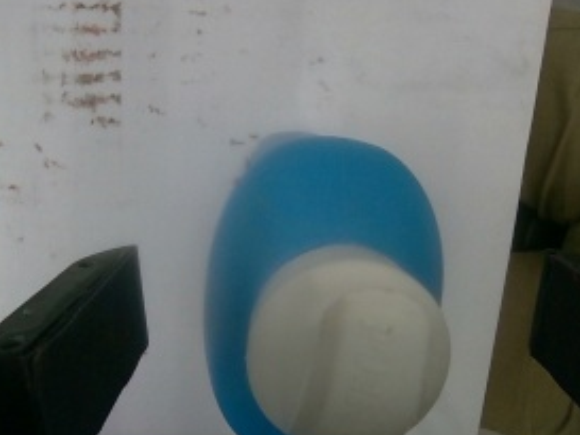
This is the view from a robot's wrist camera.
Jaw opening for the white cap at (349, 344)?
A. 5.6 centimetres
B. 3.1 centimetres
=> B. 3.1 centimetres
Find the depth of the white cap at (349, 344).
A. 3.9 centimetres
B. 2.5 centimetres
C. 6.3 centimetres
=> C. 6.3 centimetres
